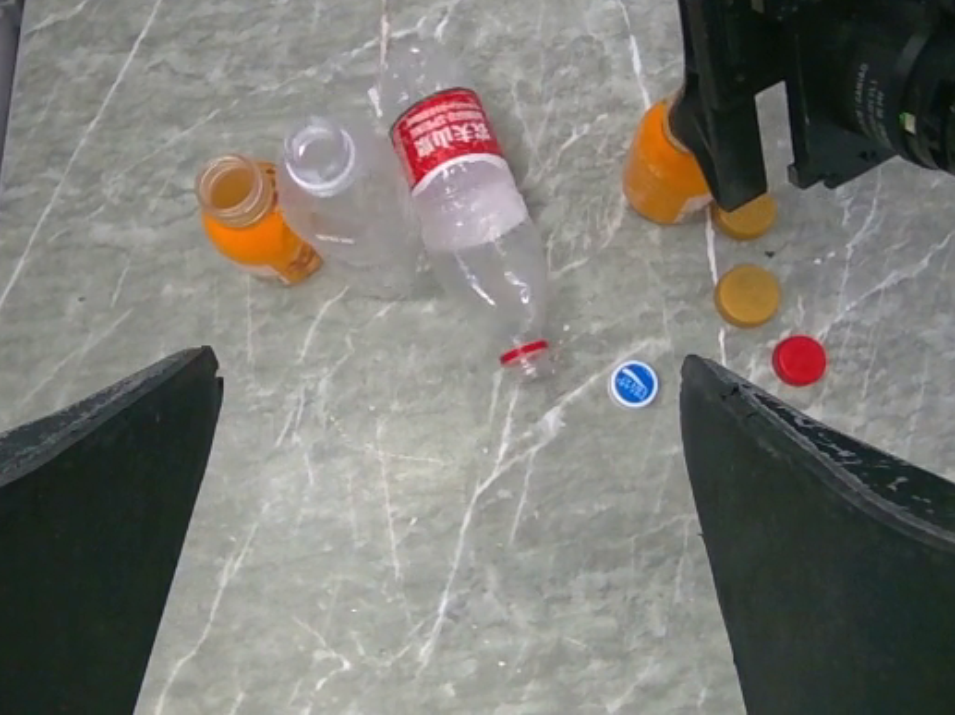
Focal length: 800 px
Suppose you trimmed away the left half of the picture. Would most of the red cap at (800, 359) remain?
(A) no (B) yes
B

If someone meant to list the blue cap at (630, 383) and the red cap at (800, 359) from right to left but mistakenly went left to right, which would they name first, the red cap at (800, 359) or the blue cap at (630, 383)?
(A) the red cap (B) the blue cap
B

Judged from the camera's view, is the sentence 'the blue cap at (630, 383) is not on the gripper's left' true or false?
(A) false (B) true
B

